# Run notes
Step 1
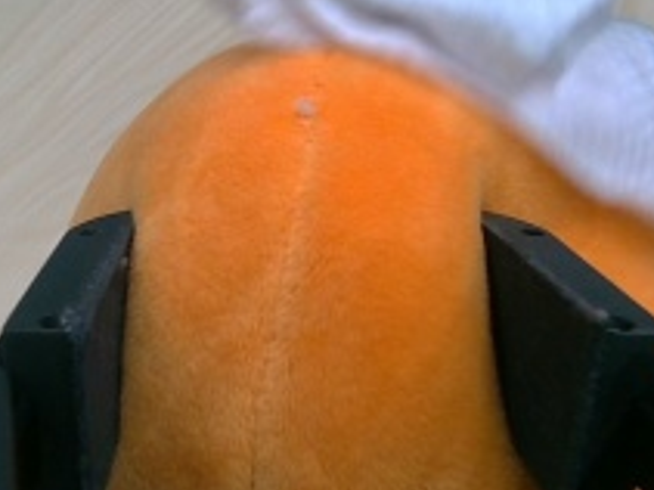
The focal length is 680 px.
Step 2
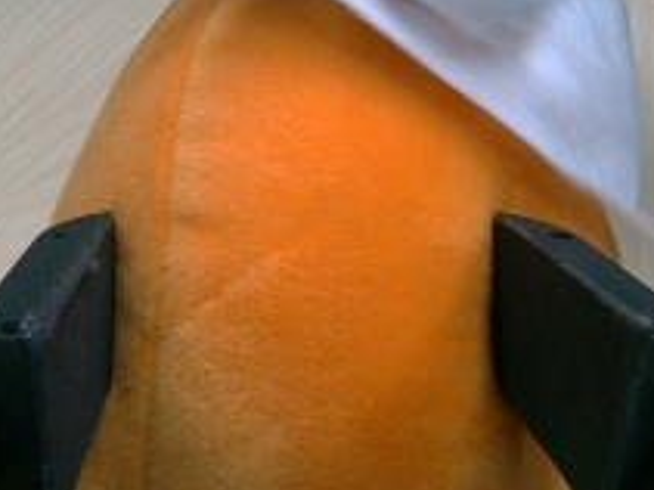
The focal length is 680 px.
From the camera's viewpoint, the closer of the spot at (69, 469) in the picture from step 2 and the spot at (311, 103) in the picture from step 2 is the spot at (69, 469) in the picture from step 2.
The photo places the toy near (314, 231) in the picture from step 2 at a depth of 8.6 cm.
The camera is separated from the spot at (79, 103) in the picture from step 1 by 28.0 cm.
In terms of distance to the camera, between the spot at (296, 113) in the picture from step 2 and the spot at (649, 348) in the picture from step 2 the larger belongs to the spot at (296, 113) in the picture from step 2.
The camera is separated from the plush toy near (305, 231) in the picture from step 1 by 8.2 cm.
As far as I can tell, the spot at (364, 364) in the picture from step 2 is 8.3 cm from the camera.
